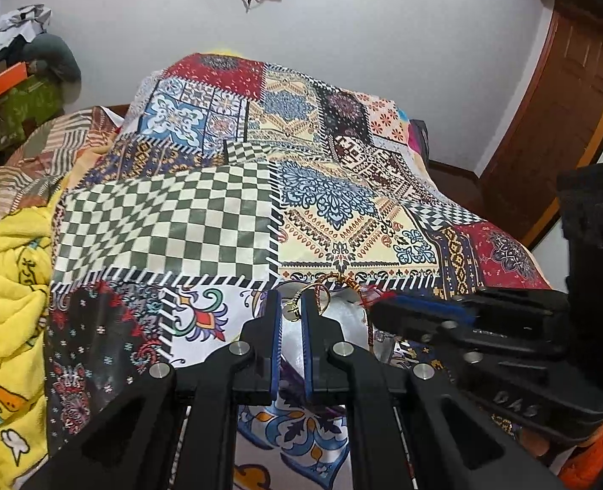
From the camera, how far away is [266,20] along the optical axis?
2.946ft

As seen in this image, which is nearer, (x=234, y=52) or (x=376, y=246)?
(x=376, y=246)

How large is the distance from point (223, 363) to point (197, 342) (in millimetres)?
102

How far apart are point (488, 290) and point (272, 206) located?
0.19 meters

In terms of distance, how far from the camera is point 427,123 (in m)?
1.49

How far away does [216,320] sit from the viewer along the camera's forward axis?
172mm

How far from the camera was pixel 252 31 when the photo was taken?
935 millimetres

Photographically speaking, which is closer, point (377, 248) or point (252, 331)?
point (252, 331)

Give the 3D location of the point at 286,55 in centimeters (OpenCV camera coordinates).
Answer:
(-7.0, -96.3, 106.8)

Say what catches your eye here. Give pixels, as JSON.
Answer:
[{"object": "yellow blanket", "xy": [0, 298]}, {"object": "wooden door", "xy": [554, 129]}, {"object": "gold ring earring", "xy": [321, 296]}, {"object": "dish", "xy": [345, 324]}]

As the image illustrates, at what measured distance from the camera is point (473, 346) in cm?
9.1

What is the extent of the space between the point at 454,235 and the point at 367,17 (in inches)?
52.04

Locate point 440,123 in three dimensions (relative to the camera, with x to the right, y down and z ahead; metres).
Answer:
(0.985, -0.834, 1.493)

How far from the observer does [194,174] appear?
0.24 meters

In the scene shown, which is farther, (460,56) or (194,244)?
(460,56)

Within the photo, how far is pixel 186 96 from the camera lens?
1.406ft

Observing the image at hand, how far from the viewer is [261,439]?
0.426ft

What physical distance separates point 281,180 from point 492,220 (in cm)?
211.0
